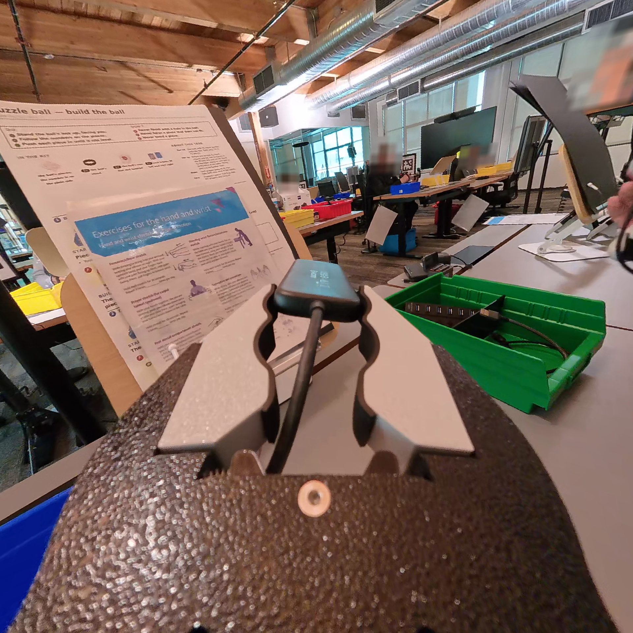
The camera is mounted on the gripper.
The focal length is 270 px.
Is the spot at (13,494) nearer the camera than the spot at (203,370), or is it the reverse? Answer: the spot at (203,370)
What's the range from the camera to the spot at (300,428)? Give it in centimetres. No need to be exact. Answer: 42 cm
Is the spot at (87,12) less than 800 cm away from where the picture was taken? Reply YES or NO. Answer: YES
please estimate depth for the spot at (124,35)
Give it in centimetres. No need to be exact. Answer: 377 cm
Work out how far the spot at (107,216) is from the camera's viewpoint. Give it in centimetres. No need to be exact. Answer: 34 cm
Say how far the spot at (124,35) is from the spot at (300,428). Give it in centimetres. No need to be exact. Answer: 600 cm
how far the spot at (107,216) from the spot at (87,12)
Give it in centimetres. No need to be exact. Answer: 557 cm
